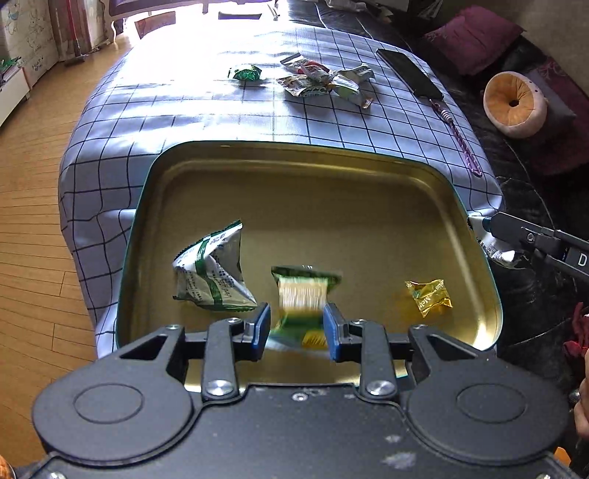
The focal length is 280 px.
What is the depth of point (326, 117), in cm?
32.7
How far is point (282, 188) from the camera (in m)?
0.259
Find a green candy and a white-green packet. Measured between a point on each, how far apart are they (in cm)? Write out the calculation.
Green candy: at (245, 72), depth ≈ 32.8 cm
White-green packet: at (212, 273), depth ≈ 17.1 cm
Difference across the image ≈ 25.9 cm
Depth difference = 32.8 - 17.1 = 15.7 cm
Straight-line distance = sqrt(difference across the image^2 + depth difference^2) = sqrt(25.9^2 + 15.7^2) = 30.3 cm
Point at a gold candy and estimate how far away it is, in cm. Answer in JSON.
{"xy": [429, 297], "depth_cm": 21.0}
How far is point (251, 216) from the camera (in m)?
0.238
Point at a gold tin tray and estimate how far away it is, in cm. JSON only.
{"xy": [331, 199], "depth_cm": 26.5}
